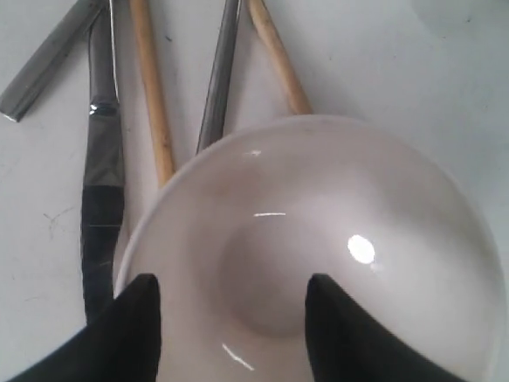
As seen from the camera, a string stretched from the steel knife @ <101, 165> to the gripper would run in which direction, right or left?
right
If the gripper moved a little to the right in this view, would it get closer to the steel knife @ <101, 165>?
no
